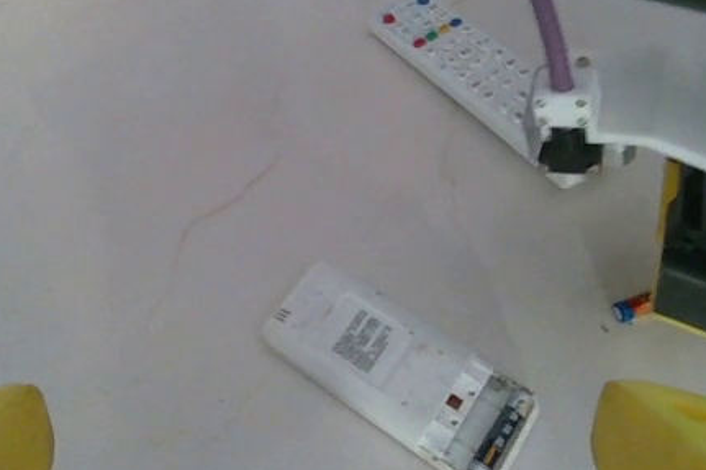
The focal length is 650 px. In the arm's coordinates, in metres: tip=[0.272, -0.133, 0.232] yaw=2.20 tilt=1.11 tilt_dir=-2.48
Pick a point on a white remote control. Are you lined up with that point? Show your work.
White remote control: pixel (482, 77)
Spot straight below the gripper: below the image
Offset right in the image ≈ 0.091 m
Offset up in the image ≈ 0.261 m
Image right, in the arm's axes = (cos(yaw), sin(yaw)) = (cos(2.20), sin(2.20)) = (-0.589, 0.808)
Image up, in the arm's axes = (-sin(yaw), cos(yaw)) = (-0.808, -0.589)
Move = offset right × image right + offset up × image up = 0.091 × (-0.589, 0.808) + 0.261 × (-0.808, -0.589) = (-0.264, -0.080) m
Goal = tip + move = (0.272, -0.133) + (-0.264, -0.080) = (0.008, -0.213) m
Length of the move = √((-0.264)² + (-0.080)²) = 0.276 m
Lined up (within 0.02 m)? 0.276 ≥ 0.02, so no
